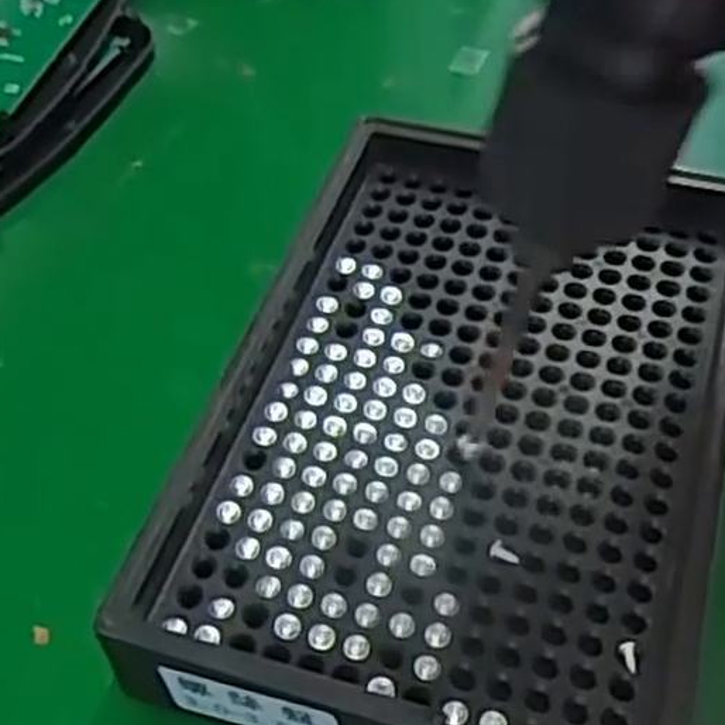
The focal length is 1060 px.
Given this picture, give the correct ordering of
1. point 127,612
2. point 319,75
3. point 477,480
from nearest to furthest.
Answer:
point 127,612
point 477,480
point 319,75

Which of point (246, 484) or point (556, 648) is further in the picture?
point (246, 484)

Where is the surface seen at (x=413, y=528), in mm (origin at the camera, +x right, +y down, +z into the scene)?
(9, 29, 184)

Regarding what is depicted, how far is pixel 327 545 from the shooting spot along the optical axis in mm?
183

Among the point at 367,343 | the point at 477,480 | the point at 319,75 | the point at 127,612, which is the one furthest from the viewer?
the point at 319,75

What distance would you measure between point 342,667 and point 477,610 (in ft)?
0.081

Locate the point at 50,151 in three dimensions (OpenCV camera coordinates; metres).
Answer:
(-0.080, -0.054, 0.275)

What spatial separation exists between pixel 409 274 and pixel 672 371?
0.057m

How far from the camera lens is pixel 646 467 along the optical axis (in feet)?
0.629

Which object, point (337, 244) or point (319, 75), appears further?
point (319, 75)

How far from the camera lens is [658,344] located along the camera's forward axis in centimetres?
21.1

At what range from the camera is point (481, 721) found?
0.161m

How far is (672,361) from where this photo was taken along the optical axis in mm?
208

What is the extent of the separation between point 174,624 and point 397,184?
0.385 ft

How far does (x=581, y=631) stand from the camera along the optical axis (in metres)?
0.171

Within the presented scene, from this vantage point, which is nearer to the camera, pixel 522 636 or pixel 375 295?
pixel 522 636

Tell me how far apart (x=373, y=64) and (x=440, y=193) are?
7.4 centimetres

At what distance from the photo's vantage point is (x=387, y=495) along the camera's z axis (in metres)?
0.189

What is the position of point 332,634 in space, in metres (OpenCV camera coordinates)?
(-0.005, 0.045, 0.171)

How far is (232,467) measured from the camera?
0.193 meters

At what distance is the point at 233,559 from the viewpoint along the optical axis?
0.181 metres

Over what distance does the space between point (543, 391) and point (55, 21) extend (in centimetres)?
18.0

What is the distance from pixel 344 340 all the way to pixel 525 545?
5.8 centimetres
